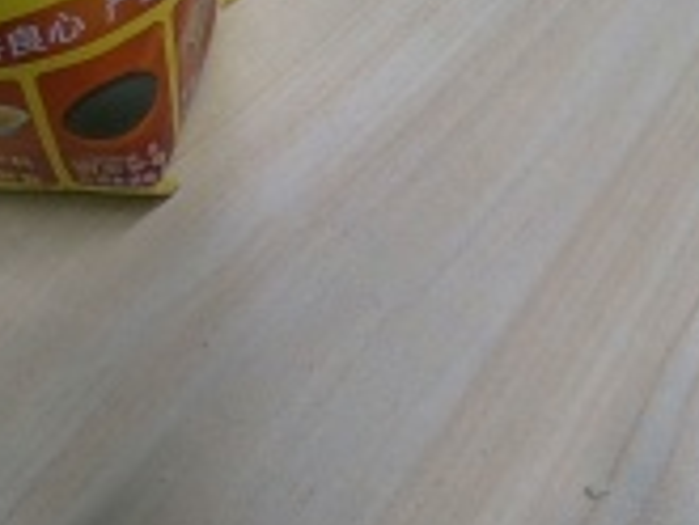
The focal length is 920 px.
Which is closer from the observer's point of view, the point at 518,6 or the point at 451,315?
the point at 451,315

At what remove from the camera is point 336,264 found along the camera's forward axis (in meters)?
0.139

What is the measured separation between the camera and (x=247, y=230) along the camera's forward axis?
0.461 ft

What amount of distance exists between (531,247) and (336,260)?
31 mm

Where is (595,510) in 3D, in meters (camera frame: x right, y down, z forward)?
(0.033, 0.033, 0.122)

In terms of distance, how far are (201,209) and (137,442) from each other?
3.9 centimetres

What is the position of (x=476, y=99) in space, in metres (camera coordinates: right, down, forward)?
(0.022, -0.028, 0.161)

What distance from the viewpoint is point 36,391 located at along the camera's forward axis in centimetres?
12.2

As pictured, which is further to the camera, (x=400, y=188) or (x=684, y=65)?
(x=684, y=65)

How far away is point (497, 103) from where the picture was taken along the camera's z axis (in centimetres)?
16.1

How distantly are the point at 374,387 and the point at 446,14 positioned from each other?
0.077 metres

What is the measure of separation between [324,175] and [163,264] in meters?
0.030

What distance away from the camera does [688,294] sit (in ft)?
0.470

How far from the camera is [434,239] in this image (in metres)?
0.144

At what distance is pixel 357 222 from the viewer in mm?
144

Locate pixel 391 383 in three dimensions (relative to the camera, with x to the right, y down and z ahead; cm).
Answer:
(0.6, 1.7, 12.9)

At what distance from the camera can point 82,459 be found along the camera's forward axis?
0.386 ft

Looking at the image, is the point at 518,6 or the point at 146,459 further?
the point at 518,6

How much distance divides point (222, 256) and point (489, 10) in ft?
0.240

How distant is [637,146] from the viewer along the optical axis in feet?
0.521

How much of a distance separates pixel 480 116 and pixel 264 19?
0.042m

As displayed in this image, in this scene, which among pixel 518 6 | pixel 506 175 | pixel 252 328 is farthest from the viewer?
pixel 518 6

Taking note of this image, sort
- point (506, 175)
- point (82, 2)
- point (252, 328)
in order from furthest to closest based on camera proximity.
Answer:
point (506, 175), point (252, 328), point (82, 2)
